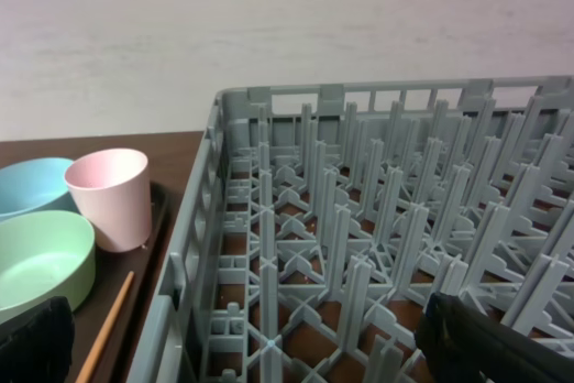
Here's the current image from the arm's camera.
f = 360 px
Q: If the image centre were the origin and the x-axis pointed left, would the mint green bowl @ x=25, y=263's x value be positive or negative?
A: Positive
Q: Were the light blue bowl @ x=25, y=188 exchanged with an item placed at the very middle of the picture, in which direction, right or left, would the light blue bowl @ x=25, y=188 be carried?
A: Right
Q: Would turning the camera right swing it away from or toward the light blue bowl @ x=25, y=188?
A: Away from
